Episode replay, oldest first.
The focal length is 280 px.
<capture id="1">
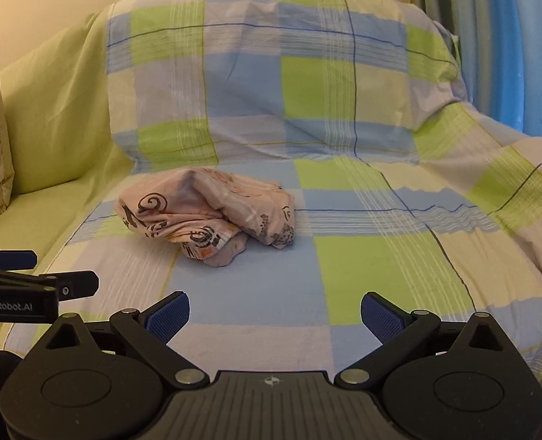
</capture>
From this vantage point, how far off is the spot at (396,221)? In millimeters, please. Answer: 364 mm
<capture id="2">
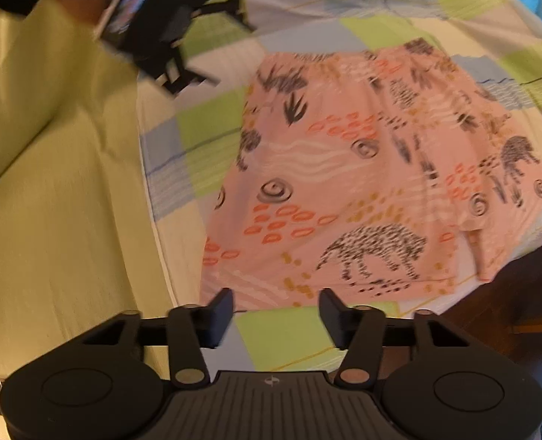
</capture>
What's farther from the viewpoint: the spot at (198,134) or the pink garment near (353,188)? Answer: The spot at (198,134)
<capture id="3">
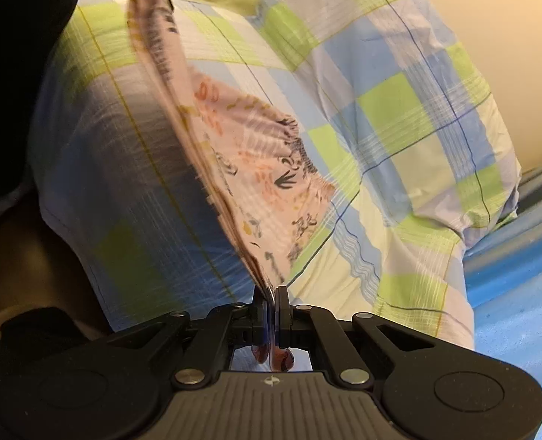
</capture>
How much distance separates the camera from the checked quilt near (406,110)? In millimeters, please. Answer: 592 mm
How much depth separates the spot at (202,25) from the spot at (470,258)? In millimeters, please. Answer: 212 mm
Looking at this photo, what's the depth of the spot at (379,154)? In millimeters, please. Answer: 669 mm
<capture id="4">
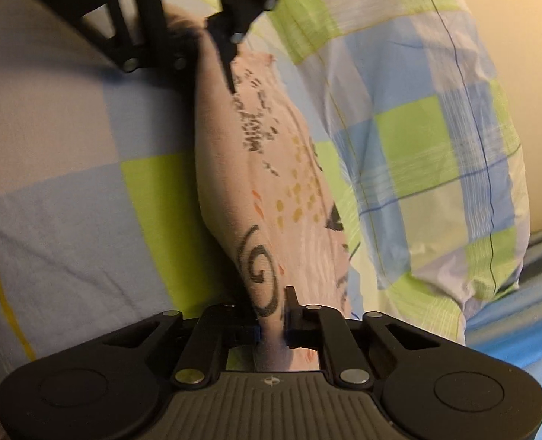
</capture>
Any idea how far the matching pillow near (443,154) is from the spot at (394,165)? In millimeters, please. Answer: 106 mm
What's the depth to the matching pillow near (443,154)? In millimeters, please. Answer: 459 mm
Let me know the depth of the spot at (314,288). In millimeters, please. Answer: 200 mm
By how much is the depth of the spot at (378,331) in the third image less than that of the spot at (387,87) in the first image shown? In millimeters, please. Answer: 505 mm
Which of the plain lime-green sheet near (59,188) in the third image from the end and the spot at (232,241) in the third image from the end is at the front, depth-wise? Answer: The spot at (232,241) in the third image from the end
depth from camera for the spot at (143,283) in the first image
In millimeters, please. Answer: 276 mm
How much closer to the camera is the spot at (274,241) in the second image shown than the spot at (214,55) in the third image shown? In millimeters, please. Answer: 106 mm
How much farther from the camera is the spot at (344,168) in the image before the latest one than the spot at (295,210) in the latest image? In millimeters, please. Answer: 399 mm
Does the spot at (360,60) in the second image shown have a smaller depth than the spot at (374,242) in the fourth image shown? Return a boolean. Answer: True
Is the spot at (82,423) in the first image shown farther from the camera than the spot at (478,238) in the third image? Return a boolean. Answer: False
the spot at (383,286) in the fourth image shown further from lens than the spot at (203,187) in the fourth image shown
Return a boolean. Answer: True
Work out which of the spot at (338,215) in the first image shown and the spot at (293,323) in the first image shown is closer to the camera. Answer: The spot at (293,323) in the first image shown
